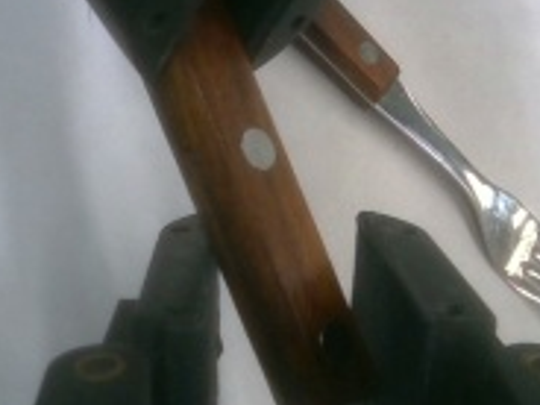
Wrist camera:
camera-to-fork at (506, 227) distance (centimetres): 18.6
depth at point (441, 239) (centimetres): 17.3
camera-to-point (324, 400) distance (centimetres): 7.3
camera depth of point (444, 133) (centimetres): 17.7
